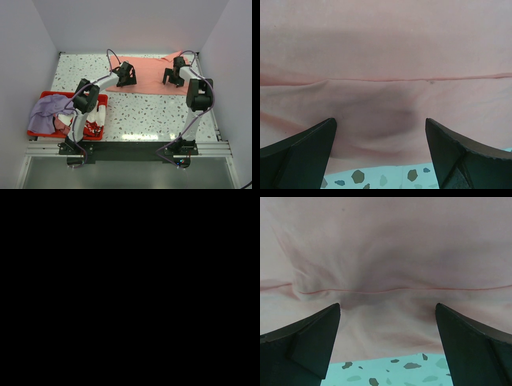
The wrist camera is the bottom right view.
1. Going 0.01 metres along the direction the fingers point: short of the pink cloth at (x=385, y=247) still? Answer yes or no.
Yes.
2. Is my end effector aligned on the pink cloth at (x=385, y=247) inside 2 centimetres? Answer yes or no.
No.
